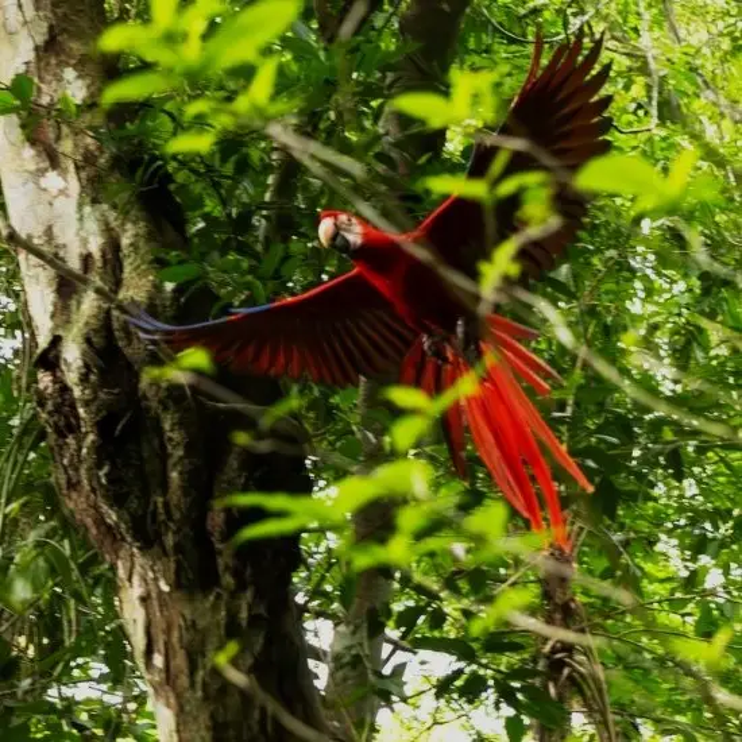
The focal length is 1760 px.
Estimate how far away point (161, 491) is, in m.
3.580
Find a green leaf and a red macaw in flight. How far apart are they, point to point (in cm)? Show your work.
Green leaf: pixel (619, 176), depth ~ 202.5 cm
Red macaw in flight: pixel (429, 306), depth ~ 351.5 cm
Offset across the image ~ 19.5 cm
Depth offset = 351.5 - 202.5 = 149.0 cm
Total distance = sqrt(offset across the image**2 + depth offset**2) = sqrt(19.5**2 + 149.0**2) = 150.3 cm
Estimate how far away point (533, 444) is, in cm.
337.2
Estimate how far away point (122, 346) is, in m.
3.568
